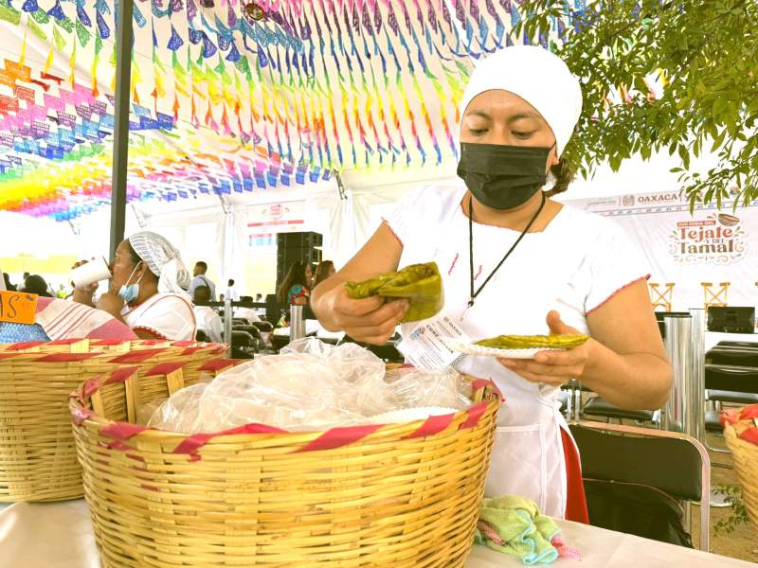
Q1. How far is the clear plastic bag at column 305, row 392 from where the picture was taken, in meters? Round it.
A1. about 0.94m

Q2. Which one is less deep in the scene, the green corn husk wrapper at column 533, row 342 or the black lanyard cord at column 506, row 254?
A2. the green corn husk wrapper

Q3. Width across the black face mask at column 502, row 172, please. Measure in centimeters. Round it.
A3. about 16cm

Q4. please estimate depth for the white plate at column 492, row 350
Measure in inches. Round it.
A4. about 36in

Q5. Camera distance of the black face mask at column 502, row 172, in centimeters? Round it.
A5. about 137cm

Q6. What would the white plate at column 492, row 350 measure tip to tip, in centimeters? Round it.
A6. about 15cm

